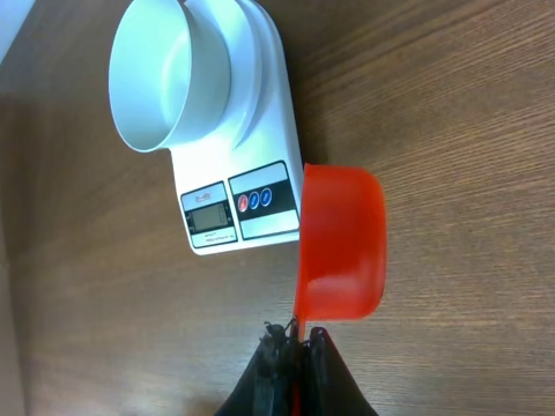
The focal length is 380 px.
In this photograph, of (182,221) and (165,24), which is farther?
(182,221)

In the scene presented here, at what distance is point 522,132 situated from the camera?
0.645 feet

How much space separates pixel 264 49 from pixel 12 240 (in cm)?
83.3

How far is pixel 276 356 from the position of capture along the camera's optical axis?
0.07m

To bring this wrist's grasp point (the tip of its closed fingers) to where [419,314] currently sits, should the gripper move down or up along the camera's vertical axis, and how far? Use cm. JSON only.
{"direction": "down", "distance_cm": 3.6}

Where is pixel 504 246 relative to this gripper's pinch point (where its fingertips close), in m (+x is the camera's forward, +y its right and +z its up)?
(0.111, 0.124, 0.013)

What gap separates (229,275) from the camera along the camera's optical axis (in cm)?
37.0

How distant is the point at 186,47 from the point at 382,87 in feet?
0.58

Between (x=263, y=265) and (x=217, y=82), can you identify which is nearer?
(x=217, y=82)

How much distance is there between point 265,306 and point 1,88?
2.862ft

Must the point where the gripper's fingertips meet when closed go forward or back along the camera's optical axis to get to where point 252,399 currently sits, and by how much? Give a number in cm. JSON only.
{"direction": "back", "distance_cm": 3.5}

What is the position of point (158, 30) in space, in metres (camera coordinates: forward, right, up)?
(0.321, -0.099, 0.149)

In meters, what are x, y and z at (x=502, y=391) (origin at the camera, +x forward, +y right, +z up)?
(0.209, 0.132, -0.107)

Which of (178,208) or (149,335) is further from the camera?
(149,335)

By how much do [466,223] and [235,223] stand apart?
0.626 ft

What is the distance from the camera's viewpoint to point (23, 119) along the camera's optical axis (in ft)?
2.55

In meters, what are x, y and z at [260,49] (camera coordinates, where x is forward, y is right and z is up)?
(0.289, -0.012, 0.122)

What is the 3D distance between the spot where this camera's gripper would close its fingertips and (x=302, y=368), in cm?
1.8

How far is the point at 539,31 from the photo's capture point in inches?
7.45

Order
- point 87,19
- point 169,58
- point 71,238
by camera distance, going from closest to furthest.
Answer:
1. point 169,58
2. point 87,19
3. point 71,238

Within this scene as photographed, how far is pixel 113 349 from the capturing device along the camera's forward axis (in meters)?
0.55

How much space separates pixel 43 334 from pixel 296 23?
76.3 centimetres

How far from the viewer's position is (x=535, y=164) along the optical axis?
19.3 cm

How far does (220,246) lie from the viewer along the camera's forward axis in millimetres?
354

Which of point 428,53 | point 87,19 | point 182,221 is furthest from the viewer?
point 87,19

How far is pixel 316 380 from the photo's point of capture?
65mm

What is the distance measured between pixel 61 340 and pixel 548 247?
75.7 centimetres
